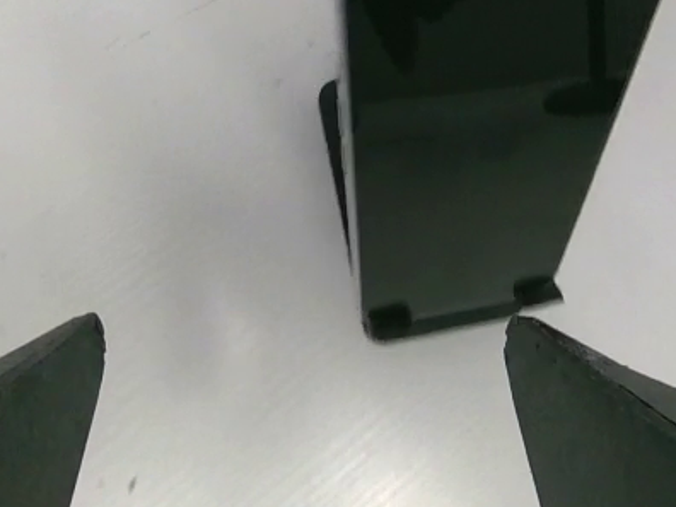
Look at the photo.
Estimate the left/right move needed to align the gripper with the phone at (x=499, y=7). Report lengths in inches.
right by 1.6 inches

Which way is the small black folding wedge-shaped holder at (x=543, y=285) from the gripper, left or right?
right

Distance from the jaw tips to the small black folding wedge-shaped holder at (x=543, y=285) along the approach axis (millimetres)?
60 millimetres

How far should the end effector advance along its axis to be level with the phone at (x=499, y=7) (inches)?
1.8 inches

